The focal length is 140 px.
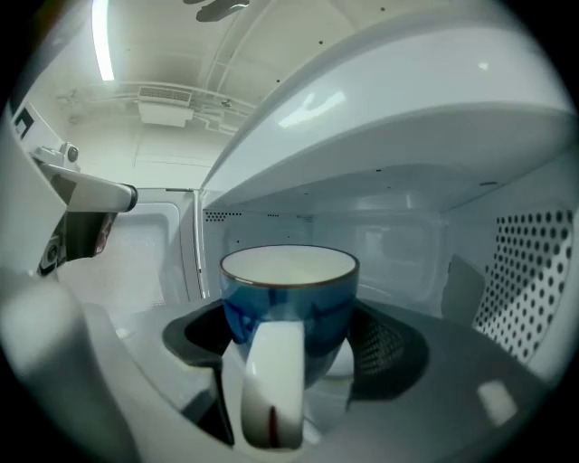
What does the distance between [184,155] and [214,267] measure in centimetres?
323.0

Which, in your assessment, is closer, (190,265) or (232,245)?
(190,265)

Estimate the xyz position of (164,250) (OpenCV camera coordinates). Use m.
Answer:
(-0.190, 0.030, 0.162)

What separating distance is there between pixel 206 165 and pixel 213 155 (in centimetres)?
26.7

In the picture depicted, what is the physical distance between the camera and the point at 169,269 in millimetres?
166

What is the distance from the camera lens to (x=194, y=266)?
186 millimetres

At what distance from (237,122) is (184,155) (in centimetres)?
131.5

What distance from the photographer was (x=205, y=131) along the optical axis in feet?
7.635

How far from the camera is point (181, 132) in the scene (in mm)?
2017

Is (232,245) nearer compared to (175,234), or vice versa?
(175,234)

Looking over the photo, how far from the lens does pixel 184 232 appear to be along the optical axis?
6.89 inches

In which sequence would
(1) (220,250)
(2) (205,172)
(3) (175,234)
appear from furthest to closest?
1. (2) (205,172)
2. (1) (220,250)
3. (3) (175,234)

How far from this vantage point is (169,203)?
0.523 feet

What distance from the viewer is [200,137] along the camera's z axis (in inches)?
89.80

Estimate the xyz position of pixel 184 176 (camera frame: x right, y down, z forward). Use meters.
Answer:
(-2.119, -1.086, 2.221)

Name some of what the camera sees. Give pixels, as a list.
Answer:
- blue cup [292, 297]
- microwave [533, 270]

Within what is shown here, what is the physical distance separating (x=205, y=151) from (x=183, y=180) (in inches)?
31.14

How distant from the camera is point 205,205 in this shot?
17.2cm
